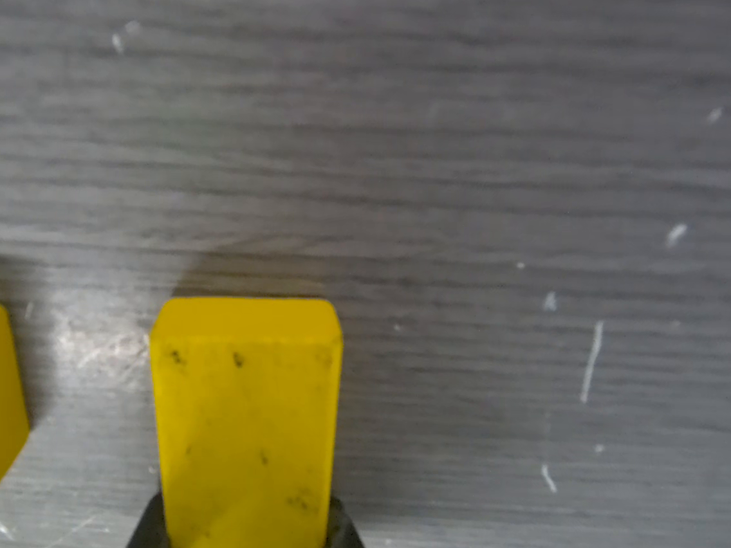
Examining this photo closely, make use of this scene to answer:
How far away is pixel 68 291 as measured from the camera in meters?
0.067

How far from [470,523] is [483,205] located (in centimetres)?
6.7

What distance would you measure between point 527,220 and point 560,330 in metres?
0.021

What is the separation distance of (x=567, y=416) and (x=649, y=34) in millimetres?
62

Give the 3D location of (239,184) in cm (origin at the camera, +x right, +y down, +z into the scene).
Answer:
(-2.0, -1.3, 6.6)

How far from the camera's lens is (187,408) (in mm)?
65

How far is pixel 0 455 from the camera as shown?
6.7 cm

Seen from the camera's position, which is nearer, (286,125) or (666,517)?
(286,125)

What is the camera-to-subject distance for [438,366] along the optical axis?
0.282 feet

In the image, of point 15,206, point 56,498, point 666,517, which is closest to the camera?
point 15,206

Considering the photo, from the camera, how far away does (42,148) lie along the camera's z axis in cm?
5.7

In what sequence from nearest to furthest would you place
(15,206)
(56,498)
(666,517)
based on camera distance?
(15,206), (56,498), (666,517)

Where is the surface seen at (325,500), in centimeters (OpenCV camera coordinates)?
(-0.8, 3.7, 7.6)

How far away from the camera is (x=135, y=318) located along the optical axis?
0.234ft

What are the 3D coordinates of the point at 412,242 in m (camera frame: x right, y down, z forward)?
(0.007, -0.005, 0.076)

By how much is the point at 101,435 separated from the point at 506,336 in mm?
81

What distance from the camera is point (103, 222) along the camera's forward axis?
0.064m

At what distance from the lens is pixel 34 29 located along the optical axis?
0.052 metres

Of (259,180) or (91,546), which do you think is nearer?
(259,180)

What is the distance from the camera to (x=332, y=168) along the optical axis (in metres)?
0.068

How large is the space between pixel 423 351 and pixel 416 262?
0.017 m

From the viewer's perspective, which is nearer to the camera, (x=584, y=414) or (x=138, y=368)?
(x=138, y=368)
